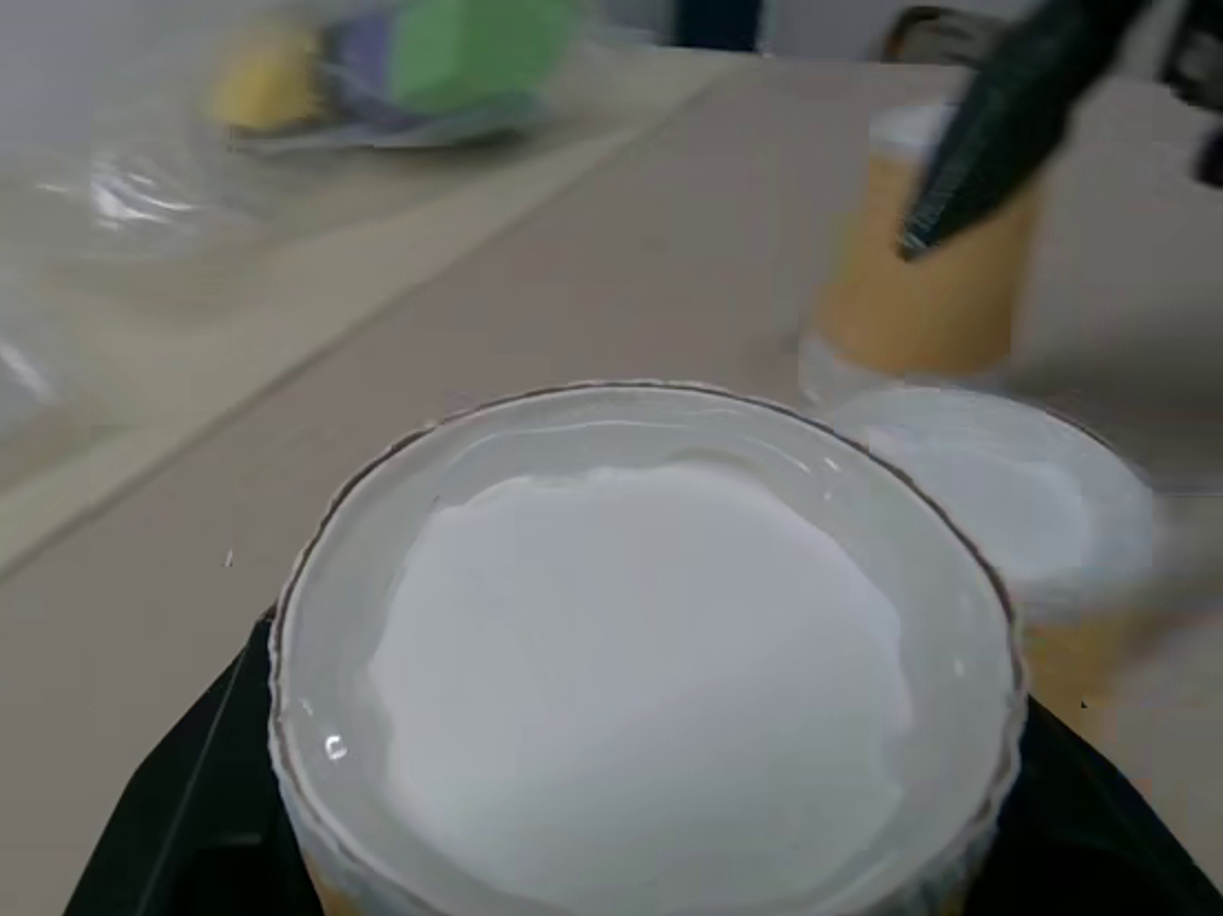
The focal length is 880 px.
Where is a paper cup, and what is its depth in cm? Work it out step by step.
Location: (644, 724)
Edge pixels: (273, 717), (1020, 723)
Apparent size = sqrt((1020 - 273)^2 + (723 - 717)^2) = 747 px
Physical size ≈ 5.2 cm
Depth = focal length * physical size / apparent size = 880 * 5.2 / 747 = 6.1 cm
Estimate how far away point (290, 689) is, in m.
0.06
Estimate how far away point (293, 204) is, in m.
0.44
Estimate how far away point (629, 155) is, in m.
0.50
